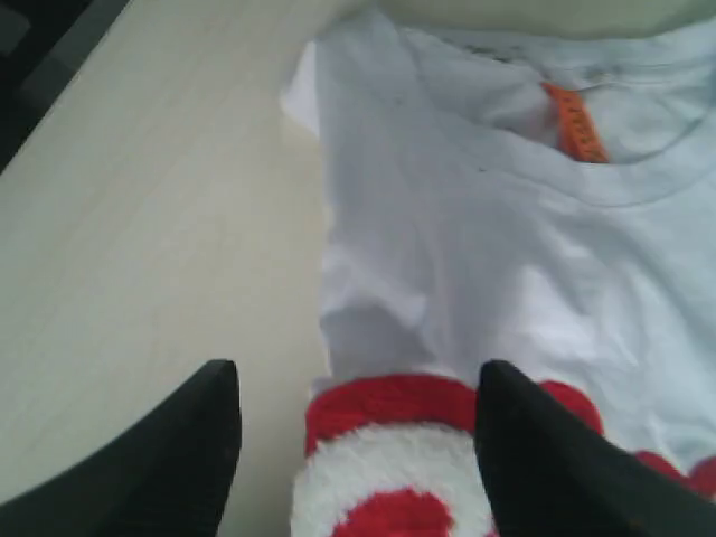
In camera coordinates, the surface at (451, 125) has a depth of 23.6 centimeters.
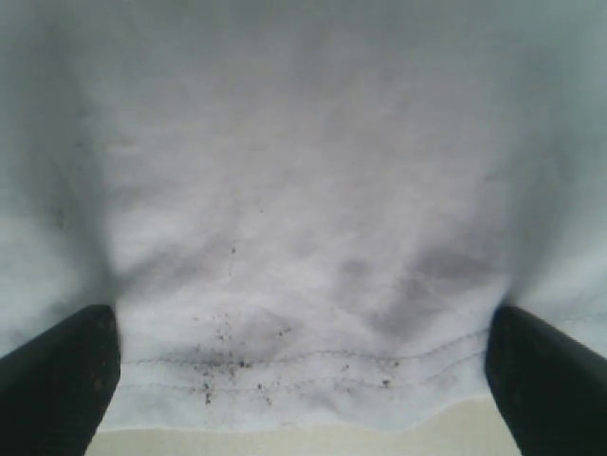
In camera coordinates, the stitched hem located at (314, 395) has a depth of 12.0 centimeters.
